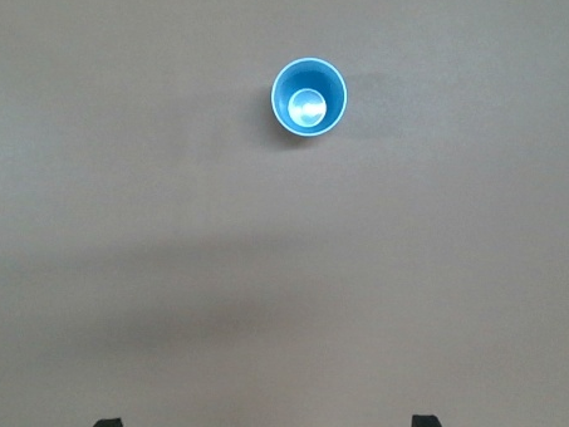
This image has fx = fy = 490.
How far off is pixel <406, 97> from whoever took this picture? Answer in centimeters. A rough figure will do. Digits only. 61
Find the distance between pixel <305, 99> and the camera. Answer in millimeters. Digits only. 608
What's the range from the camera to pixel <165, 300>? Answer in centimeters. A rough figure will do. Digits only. 65
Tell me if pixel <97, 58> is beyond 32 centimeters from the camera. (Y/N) Y
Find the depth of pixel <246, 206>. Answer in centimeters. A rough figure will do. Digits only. 63
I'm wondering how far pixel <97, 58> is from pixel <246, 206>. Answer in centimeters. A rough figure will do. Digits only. 26
